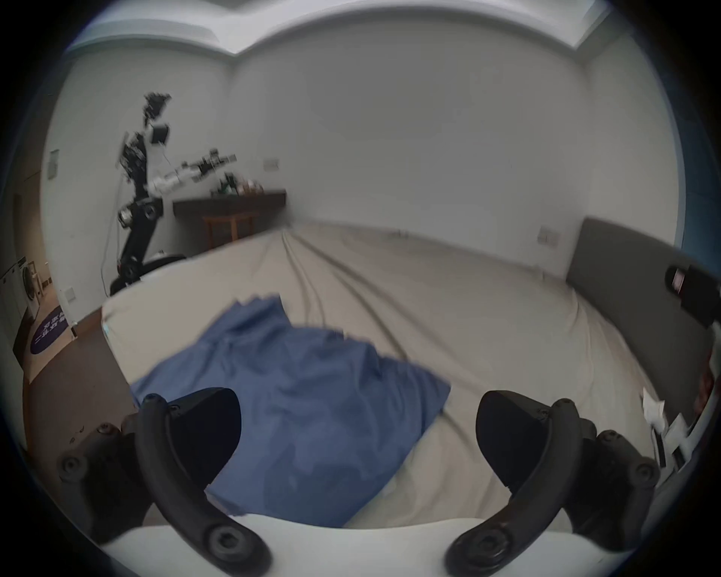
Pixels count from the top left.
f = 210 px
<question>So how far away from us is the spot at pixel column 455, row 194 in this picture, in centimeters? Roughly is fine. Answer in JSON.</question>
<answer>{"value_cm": 120}</answer>
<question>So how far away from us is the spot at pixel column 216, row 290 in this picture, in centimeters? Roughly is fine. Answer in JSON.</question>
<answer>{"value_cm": 54}</answer>
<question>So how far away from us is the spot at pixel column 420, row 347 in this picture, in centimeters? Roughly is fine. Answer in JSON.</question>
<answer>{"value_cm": 43}</answer>
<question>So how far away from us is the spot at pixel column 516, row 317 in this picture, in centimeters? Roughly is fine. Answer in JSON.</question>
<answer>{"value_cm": 58}</answer>
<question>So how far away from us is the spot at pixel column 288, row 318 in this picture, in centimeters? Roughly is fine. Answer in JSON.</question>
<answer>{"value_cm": 47}</answer>
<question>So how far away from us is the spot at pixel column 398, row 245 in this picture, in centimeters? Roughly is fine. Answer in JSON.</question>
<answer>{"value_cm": 115}</answer>
